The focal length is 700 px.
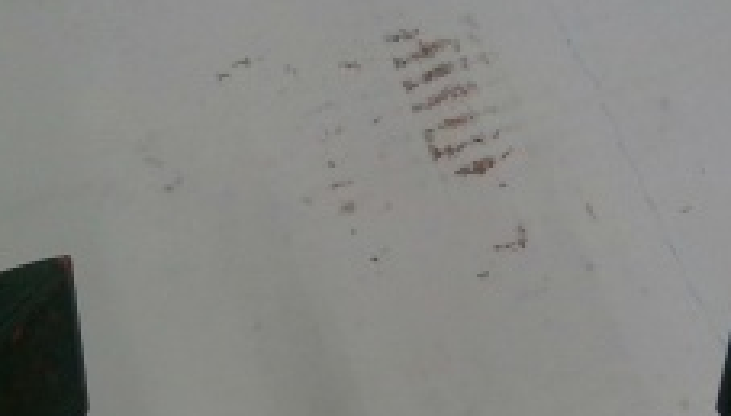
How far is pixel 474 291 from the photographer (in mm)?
263

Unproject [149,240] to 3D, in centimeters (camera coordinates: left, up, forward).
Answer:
(8.1, -1.2, 25.9)

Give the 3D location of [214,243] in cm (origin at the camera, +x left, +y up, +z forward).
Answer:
(5.7, -1.3, 26.1)

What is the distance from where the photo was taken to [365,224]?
269mm

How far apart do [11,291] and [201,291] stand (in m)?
0.175

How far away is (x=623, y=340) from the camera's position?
0.262 m

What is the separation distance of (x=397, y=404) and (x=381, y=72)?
0.135 m

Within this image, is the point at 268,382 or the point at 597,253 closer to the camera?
the point at 268,382

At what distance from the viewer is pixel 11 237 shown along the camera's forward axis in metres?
0.254

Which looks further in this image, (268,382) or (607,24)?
(607,24)

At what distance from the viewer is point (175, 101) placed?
0.921ft

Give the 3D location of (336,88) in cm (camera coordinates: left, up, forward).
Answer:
(1.2, 4.9, 29.0)

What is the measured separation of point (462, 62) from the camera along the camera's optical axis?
300 mm

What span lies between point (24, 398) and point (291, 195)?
19.7 centimetres

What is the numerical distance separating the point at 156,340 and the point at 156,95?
0.327 feet

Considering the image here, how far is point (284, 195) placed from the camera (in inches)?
10.64

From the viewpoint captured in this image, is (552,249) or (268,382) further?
(552,249)

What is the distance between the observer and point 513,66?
0.301 metres

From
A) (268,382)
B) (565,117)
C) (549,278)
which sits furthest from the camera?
(565,117)

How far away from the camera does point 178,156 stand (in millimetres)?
272

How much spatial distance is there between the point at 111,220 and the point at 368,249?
3.85 inches

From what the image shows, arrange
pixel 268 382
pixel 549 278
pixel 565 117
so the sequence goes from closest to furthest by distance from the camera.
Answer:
pixel 268 382 < pixel 549 278 < pixel 565 117

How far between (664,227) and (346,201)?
4.96 inches
